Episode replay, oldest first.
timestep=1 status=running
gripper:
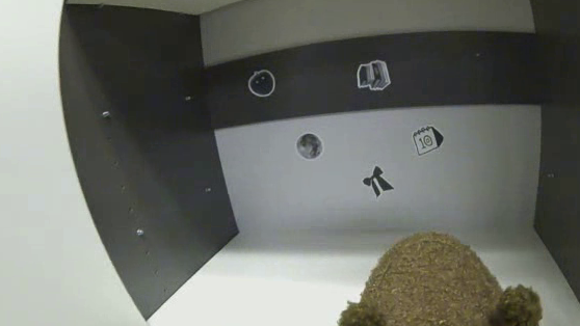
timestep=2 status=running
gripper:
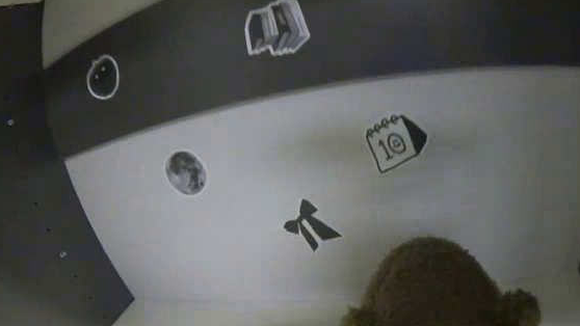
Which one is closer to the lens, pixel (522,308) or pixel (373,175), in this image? Pixel (522,308).
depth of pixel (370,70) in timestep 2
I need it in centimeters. 22.0 centimeters.
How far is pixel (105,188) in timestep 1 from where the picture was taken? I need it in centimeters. 33.8 centimeters.
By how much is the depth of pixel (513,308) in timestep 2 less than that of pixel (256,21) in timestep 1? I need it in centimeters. 40.7 centimeters.
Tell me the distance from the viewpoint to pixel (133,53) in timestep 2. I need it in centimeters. 26.4 centimeters.
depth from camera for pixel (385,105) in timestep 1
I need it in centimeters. 45.5 centimeters.
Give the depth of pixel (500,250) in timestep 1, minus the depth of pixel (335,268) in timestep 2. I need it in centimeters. 8.3 centimeters.
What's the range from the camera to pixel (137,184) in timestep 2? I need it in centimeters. 30.0 centimeters.
